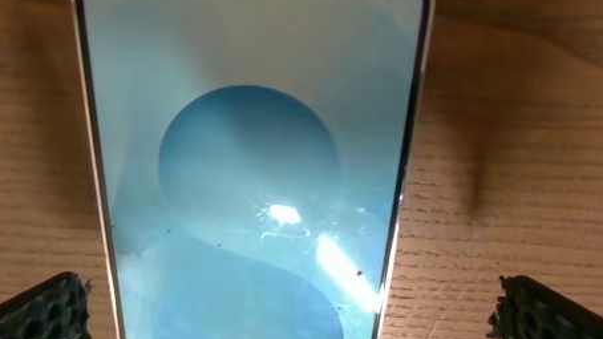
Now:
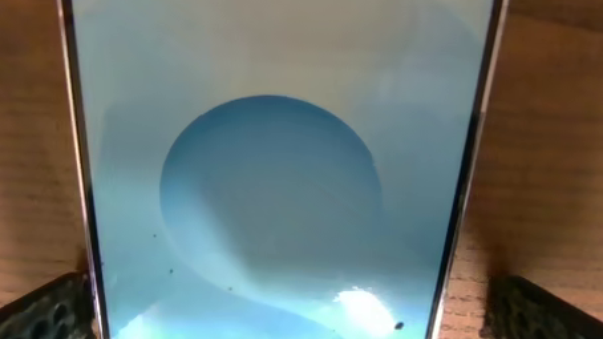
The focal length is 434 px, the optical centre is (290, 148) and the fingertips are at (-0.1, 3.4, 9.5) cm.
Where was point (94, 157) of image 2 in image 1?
[107, 138]
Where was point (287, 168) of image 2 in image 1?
[262, 144]
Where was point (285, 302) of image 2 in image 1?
[263, 255]
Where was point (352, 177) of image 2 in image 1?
[316, 152]
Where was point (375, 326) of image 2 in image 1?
[339, 274]
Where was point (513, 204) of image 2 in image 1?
[452, 172]
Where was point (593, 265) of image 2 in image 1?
[521, 223]
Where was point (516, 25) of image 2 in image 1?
[446, 26]
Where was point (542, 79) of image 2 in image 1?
[470, 69]
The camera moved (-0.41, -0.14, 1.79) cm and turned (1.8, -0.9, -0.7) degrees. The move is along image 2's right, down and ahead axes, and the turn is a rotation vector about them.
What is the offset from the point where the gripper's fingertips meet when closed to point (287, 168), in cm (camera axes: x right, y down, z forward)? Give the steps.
Same point in image 1: (262, 144)
Lens distortion: small
Corrected for the turn = (262, 144) rotated by (-1.8, 0.9, 0.7) degrees = (269, 157)
Parallax in x = 269 - 287 = -18 px
Pixels from centre = 269 - 290 = -21 px
Depth = (focal length * move right - pixels from centre * move ahead) / parallax = (434 * (-0.41) - (-21) * 1.79) / (-18) = (-177.94 - (-37.59)) / (-18) = -140.35 / (-18) = 7.8 cm
Right of the camera = (x - centre x) * depth / focal length = (287 - 290) * 7.8 / 434 = -0.1 cm
Down from the camera = (y - centre y) * depth / focal length = (168 - 148) * 7.8 / 434 = 0.4 cm
Offset = (right, down, depth) - fingertips = (-0.1, 0.4, 7.8) - (-0.1, 3.4, 9.5) = (0.0, -3.0, -1.7) cm
Between the fingers? no
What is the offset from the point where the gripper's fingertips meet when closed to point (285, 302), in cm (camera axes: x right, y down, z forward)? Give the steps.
Same point in image 1: (263, 255)
Lens distortion: small
Corrected for the turn = (263, 255) rotated by (-1.8, 0.9, 0.7) degrees = (268, 269)
Parallax in y = 269 - 302 = -33 px
Pixels from centre = 269 - 148 = 121 px
Depth = (focal length * move down - pixels from centre * move ahead) / parallax = (434 * (-0.14) - 121 * 1.79) / (-33) = (-60.76 - 216.59) / (-33) = -277.35 / (-33) = 8.4 cm
Right of the camera = (x - centre x) * depth / focal length = (285 - 290) * 8.4 / 434 = -0.1 cm
Down from the camera = (y - centre y) * depth / focal length = (302 - 148) * 8.4 / 434 = 3.0 cm
Offset = (right, down, depth) - fingertips = (-0.1, 3.0, 8.4) - (-0.1, 3.4, 9.5) = (0.0, -0.4, -1.1) cm
Between the fingers? yes
